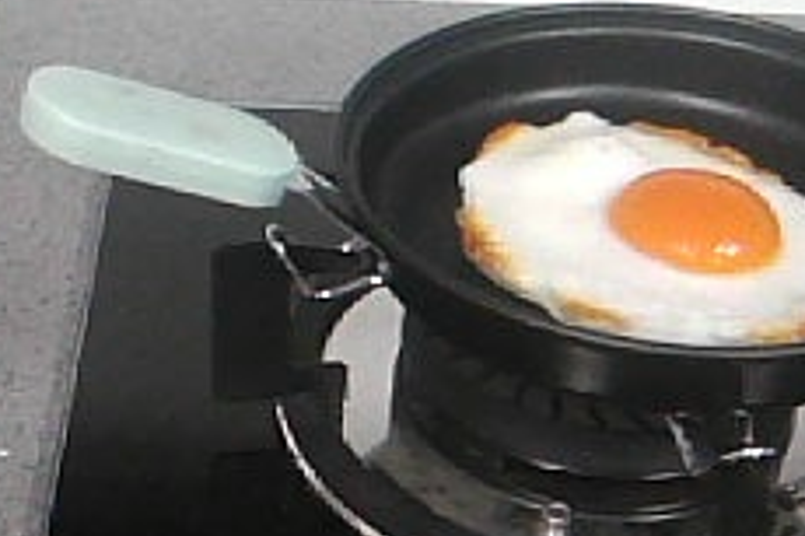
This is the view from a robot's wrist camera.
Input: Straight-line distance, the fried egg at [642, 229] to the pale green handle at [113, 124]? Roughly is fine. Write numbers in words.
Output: Five inches
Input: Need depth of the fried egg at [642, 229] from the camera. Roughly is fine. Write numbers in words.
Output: Seventeen inches
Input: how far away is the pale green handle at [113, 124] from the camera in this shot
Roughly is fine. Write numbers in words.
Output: Fifteen inches
